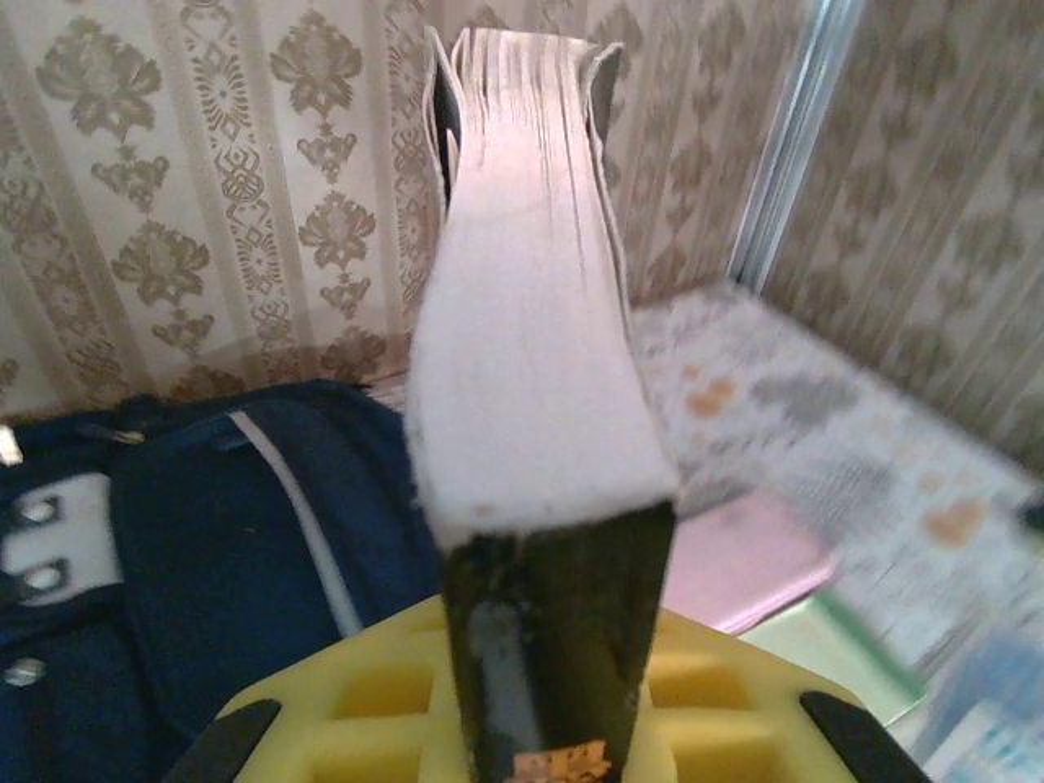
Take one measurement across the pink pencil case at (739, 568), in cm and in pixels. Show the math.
Actual span ≈ 8.8 cm
Opposite edges: (707, 513), (767, 614)
Span in the image = √((767 − 707)² + (614 − 513)²) = 117 px
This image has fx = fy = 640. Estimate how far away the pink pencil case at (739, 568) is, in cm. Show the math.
Distance from the camera = focal length × actual span ÷ span in the image = 640 × 8.8 ÷ 117 = 48.1 cm
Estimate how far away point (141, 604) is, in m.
0.38
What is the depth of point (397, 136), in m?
0.54
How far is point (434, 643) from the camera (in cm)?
7.4
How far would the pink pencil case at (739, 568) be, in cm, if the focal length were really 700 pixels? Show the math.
Distance from the camera = focal length × actual span ÷ span in the image = 700 × 8.8 ÷ 117 = 52.6 cm
